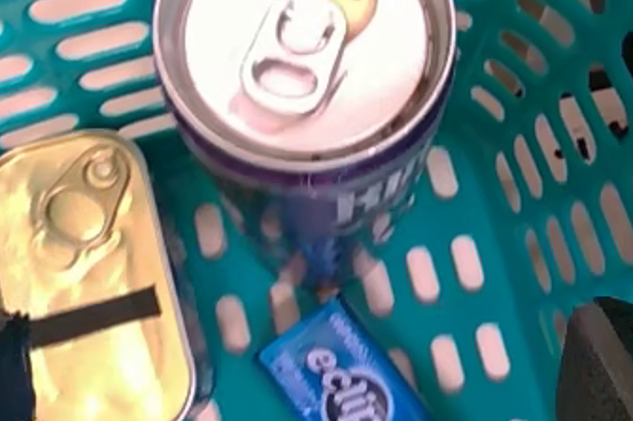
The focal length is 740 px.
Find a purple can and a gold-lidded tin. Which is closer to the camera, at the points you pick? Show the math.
Purple can: pixel (305, 12), depth ≈ 13.4 cm
Gold-lidded tin: pixel (70, 236), depth ≈ 23.0 cm
Compare the depths: 13.4 < 23.0
Closer to the camera: purple can
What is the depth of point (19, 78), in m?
0.208
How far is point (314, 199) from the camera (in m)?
0.144
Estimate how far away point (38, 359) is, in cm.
22.5
